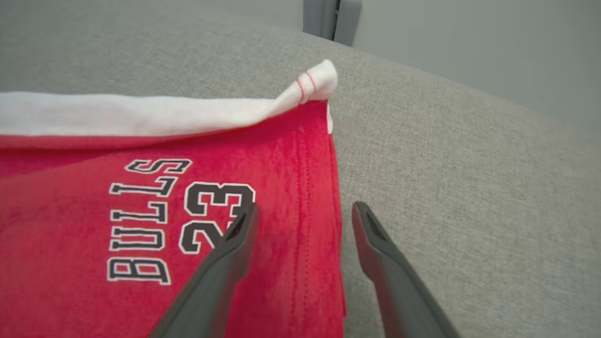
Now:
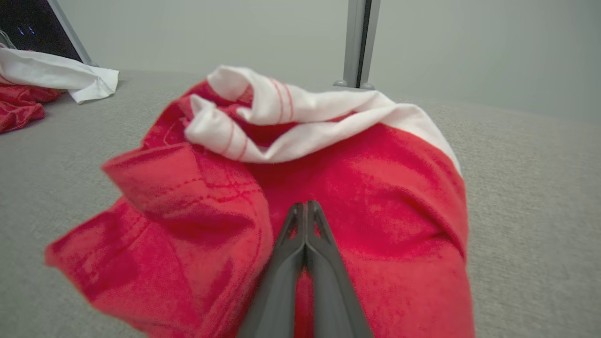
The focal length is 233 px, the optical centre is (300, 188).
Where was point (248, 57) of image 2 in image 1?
out of view
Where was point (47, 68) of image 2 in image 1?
out of view
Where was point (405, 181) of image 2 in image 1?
moved
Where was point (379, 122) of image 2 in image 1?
moved
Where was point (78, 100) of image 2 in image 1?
out of view
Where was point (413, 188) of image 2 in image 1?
moved
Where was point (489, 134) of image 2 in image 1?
[506, 225]
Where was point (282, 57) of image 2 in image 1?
out of view
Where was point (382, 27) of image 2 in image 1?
out of view
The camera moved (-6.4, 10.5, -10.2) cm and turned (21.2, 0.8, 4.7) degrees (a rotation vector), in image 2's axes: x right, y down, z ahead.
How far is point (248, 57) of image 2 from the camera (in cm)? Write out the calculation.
Match in image 1: out of view, so can't triangulate
Depth by eye ≈ 66.6 cm
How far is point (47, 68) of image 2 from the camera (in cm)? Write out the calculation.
Match in image 1: out of view, so can't triangulate
Depth by eye ≈ 26.3 cm
